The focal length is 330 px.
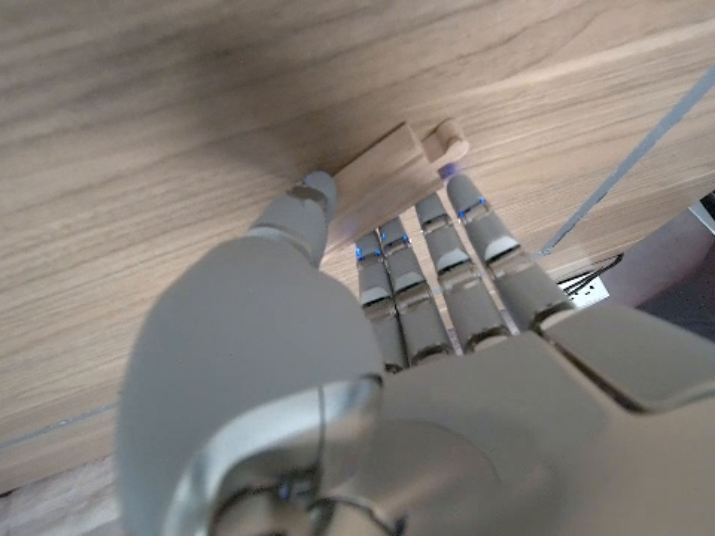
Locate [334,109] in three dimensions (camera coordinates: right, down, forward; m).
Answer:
(-0.008, -0.054, 0.125)

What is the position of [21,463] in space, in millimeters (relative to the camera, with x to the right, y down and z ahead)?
(-391, 211, 405)

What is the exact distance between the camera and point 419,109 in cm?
13.6

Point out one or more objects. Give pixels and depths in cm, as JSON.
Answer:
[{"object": "winder", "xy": [401, 161], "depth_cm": 12.9}]

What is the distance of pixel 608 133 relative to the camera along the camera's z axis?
193 mm

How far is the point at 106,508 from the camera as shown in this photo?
1.799ft

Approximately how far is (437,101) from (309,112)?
0.053 m

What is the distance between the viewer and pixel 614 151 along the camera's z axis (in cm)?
21.3

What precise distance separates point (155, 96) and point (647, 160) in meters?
0.306

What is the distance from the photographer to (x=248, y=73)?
0.346 feet

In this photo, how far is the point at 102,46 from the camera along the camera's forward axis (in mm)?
90

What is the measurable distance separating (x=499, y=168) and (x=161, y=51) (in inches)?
6.55

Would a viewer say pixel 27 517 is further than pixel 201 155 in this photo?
Yes

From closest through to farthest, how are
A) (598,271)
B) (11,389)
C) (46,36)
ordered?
(46,36)
(11,389)
(598,271)

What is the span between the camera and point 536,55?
132 mm

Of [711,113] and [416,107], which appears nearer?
[416,107]

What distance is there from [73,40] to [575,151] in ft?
0.766

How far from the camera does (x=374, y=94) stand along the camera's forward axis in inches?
4.91
